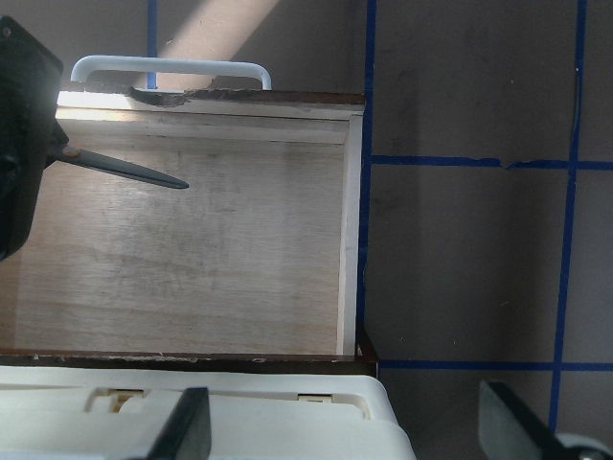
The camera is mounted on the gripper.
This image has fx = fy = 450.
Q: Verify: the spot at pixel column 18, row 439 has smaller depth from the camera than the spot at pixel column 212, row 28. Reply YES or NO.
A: YES.
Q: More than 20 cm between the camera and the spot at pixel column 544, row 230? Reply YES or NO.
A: YES.
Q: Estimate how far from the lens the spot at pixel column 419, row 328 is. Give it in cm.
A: 51.5 cm.
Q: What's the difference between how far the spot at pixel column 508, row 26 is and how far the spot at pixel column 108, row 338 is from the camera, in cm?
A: 10.8 cm.
